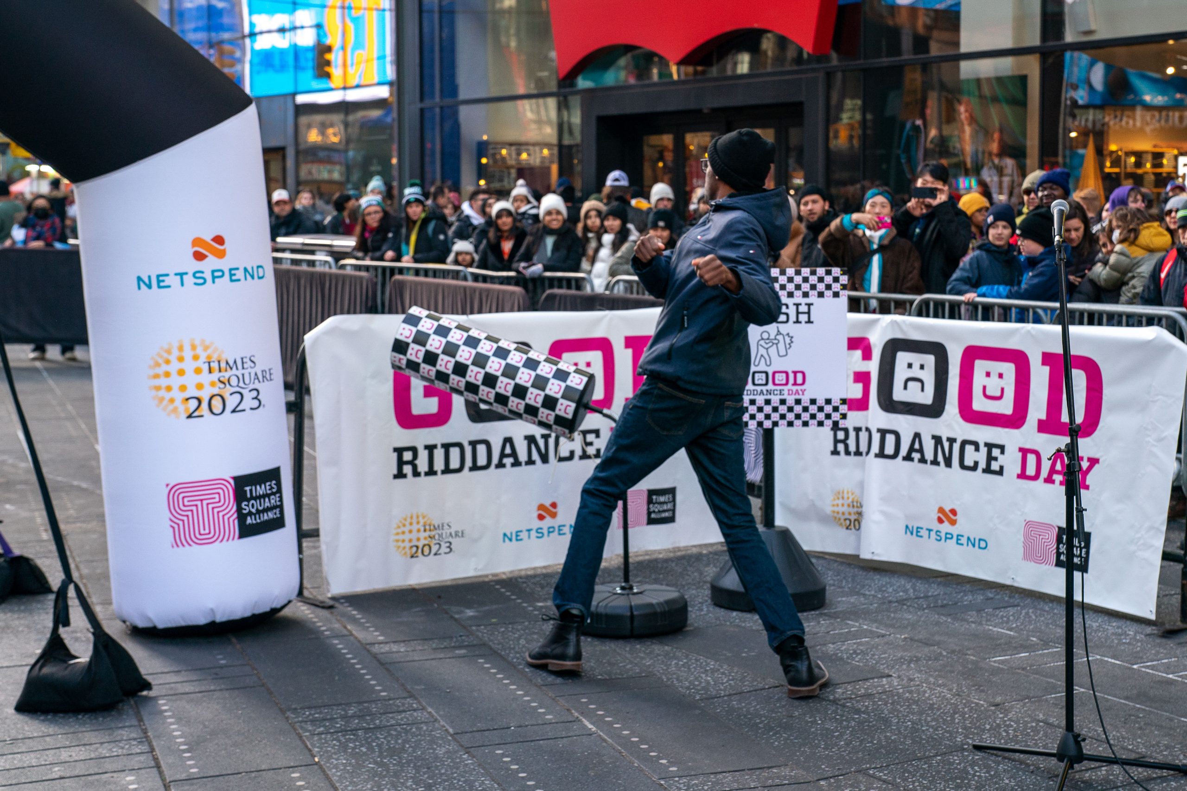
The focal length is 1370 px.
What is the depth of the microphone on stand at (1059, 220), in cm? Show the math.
Opposite edges: (1051, 203), (1056, 242)
Real size ~ 12.6 cm
Size in the image = sqrt((1056 - 1051)**2 + (242 - 203)**2) = 39 px
Distance = focal length * real size / size in the image = 1370 * 12.6 / 39 = 442.6 cm
